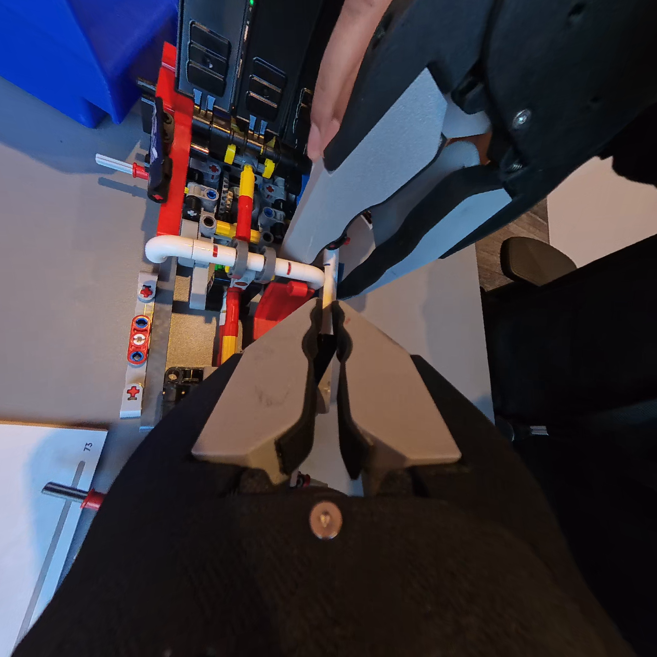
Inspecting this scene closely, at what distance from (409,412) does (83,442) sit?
147 millimetres

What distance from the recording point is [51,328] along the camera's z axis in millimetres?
129

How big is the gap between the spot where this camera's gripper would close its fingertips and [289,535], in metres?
0.116

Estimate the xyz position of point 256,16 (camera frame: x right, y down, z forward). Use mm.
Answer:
(-28, -119, 105)

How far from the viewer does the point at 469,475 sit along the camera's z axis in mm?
61

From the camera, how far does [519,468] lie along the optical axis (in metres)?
0.062

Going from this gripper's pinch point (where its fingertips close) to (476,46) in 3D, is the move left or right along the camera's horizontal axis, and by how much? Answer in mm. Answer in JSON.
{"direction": "right", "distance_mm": 42}

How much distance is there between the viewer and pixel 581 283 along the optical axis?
27.3 centimetres

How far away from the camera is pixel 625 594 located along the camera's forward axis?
0.637 feet

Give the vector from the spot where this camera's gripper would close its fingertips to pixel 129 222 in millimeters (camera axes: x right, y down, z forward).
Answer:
(-110, -44, 1)

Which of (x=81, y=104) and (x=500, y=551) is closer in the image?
(x=500, y=551)

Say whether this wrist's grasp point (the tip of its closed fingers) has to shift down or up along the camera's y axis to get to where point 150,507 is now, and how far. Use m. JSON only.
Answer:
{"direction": "down", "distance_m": 0.051}

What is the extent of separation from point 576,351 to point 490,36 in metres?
0.274

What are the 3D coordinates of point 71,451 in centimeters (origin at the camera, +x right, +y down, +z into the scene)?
(-11.6, 5.6, 12.4)

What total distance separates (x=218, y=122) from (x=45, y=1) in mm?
62

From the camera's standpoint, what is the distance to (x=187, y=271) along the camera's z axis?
0.161 meters

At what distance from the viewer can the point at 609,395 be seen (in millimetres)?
226

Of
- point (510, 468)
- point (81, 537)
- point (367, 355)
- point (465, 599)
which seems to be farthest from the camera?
point (81, 537)

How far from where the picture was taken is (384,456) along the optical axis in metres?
0.066

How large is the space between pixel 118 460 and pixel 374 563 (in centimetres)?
14.3

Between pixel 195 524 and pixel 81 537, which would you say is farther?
pixel 81 537

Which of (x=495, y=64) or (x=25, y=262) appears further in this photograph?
(x=25, y=262)

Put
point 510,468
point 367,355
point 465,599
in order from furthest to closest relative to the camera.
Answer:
point 367,355
point 510,468
point 465,599

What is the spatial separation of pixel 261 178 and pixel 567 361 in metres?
0.302

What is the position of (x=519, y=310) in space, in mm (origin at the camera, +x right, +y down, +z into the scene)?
(218, -20, 314)

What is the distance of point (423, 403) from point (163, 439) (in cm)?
6.8

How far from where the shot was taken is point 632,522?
199 millimetres
